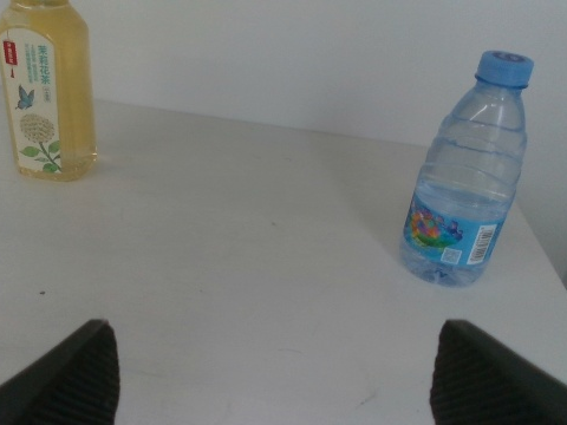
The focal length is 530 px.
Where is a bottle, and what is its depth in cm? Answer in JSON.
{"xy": [468, 177], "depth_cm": 35.8}
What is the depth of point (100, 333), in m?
0.105
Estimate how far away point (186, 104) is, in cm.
64.1
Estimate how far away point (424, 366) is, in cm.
33.2
